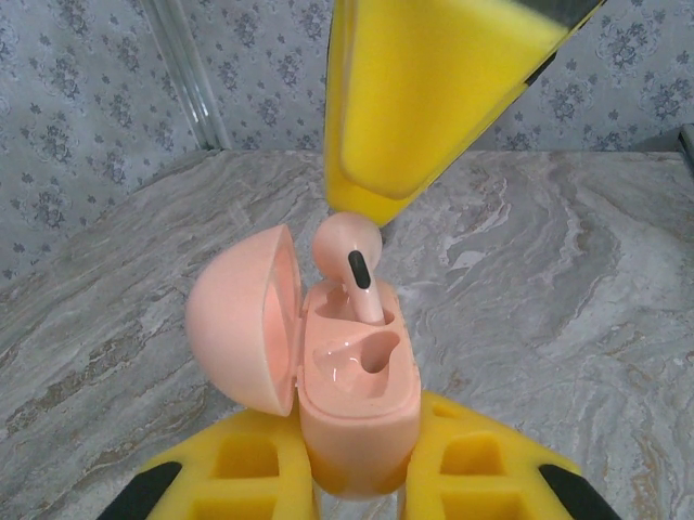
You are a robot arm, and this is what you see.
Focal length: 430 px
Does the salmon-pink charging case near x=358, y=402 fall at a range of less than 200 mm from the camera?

yes

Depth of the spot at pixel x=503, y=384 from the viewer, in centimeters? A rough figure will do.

The z-distance from the camera to the spot at pixel x=503, y=384 is 28 cm.

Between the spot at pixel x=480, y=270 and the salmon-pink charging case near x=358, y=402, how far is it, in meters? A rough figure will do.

distance from the salmon-pink charging case near x=358, y=402 to the spot at pixel x=480, y=270 is roughly 0.33 m

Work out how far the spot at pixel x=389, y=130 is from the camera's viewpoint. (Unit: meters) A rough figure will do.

The camera sees the spot at pixel x=389, y=130 at a depth of 0.07 m.

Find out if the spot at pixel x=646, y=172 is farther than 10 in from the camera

yes

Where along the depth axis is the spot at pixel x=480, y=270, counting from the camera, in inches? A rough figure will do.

From the viewpoint of this photo, the spot at pixel x=480, y=270 is 15 in away.

